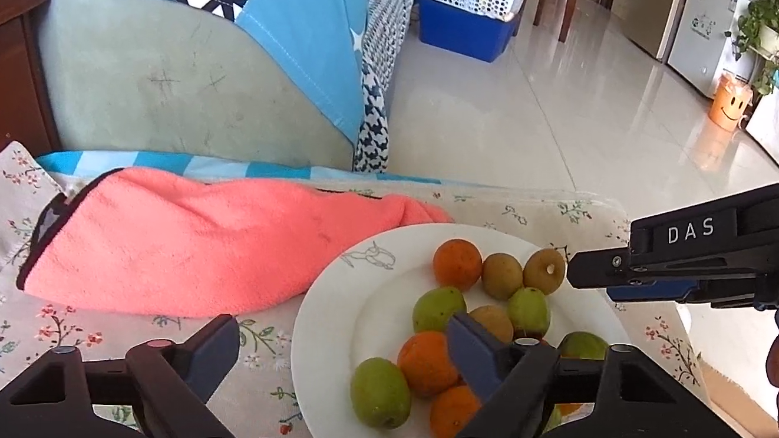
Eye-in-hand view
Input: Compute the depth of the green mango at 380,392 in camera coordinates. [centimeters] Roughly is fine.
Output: 19 centimeters
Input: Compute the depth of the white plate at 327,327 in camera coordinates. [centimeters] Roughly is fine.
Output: 24 centimeters
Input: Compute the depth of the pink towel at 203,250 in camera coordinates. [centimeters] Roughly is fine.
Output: 26 centimeters
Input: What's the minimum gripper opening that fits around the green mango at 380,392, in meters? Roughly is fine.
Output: 0.03 meters
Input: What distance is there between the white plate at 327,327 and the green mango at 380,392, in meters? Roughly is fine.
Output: 0.06 meters
